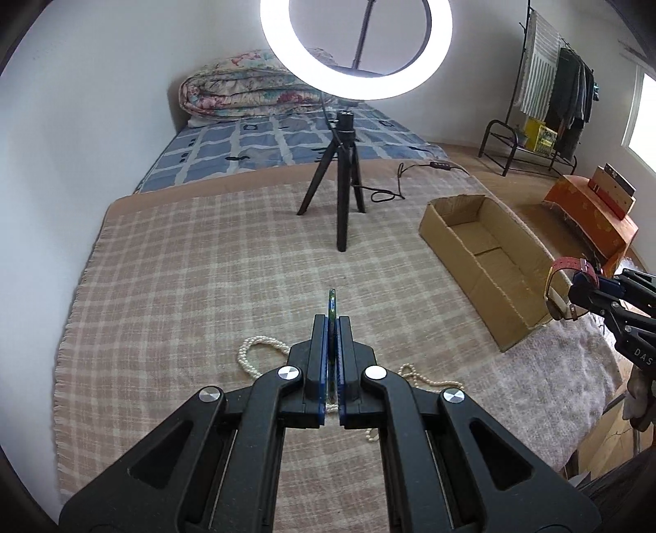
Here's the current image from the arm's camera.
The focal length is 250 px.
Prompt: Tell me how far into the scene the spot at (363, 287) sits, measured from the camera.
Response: The z-distance from the camera to the spot at (363, 287) is 33.8 centimeters.

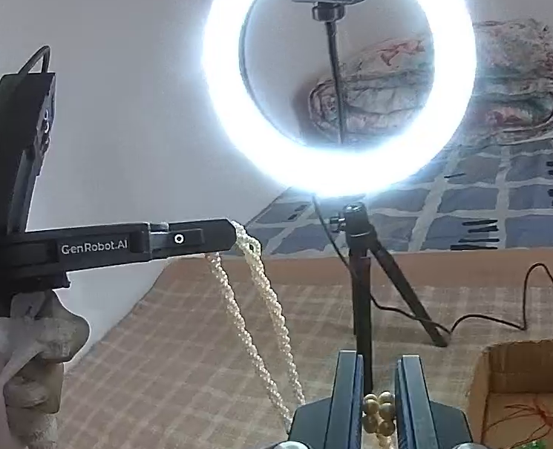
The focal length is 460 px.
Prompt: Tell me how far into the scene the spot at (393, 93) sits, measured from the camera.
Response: The z-distance from the camera to the spot at (393, 93) is 120.2 centimeters.

